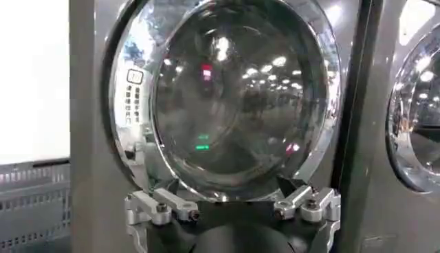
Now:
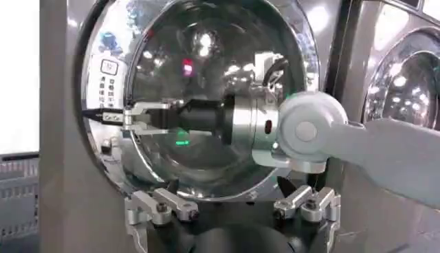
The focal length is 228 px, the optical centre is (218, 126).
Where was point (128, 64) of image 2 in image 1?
[152, 73]
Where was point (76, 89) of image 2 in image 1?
[104, 99]
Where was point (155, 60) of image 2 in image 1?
[176, 68]
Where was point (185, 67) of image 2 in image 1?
[205, 72]
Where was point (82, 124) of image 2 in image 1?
[110, 131]
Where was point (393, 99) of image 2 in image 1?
[420, 95]
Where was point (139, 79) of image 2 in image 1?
[162, 86]
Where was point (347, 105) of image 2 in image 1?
[371, 104]
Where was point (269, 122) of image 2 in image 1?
moved
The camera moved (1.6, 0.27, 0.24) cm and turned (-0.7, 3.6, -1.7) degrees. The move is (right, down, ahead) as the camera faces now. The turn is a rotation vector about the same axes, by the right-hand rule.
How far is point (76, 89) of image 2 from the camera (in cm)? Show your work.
Match in image 1: (104, 99)
Lens distortion: small
Corrected for the turn = (104, 99) rotated by (0.7, -3.6, 1.7) degrees = (86, 91)
Parallax in x = 86 - 76 = 10 px
Pixels from centre = 86 - 218 = -132 px
Depth = (focal length * move right - pixels from centre * move ahead) / parallax = (228 * 1.6 - (-132) * 0.24) / 10 = (364.8 - (-31.68)) / 10 = 396.48 / 10 = 39.6 cm
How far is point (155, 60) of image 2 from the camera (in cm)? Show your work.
Match in image 1: (176, 68)
Lens distortion: small
Corrected for the turn = (176, 68) rotated by (0.7, -3.6, 1.7) degrees = (163, 63)
Parallax in x = 163 - 155 = 8 px, too small to triangulate
Depth by eye ≈ 45.2 cm
